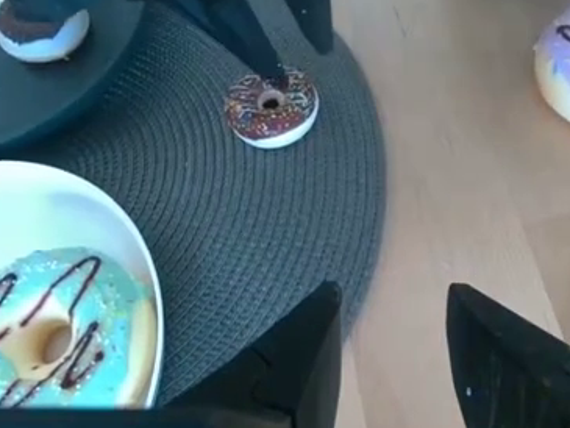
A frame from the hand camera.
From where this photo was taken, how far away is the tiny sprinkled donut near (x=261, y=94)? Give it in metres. Around 0.279 metres
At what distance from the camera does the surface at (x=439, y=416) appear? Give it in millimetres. Around 205 millimetres
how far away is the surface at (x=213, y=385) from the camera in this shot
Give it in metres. Around 0.064 metres
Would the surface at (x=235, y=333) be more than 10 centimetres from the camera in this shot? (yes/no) Yes
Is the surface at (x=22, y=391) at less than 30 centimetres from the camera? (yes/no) Yes
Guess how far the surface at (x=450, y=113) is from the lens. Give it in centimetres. Around 26.9 centimetres
